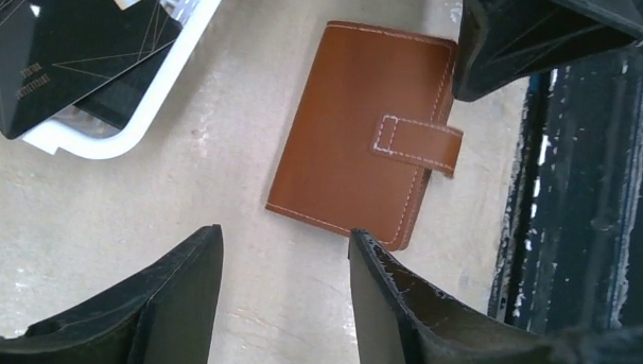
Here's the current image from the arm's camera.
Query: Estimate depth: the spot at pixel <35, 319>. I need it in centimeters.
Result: It's 22.3 cm away.
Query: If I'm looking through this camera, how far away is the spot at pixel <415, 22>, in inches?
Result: The depth is 10.2 in.
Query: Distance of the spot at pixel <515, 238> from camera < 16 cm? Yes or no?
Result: No
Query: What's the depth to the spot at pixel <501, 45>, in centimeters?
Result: The depth is 17.9 cm.
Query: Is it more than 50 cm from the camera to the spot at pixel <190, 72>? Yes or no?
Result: No
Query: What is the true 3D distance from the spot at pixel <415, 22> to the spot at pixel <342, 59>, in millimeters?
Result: Approximately 60 mm.
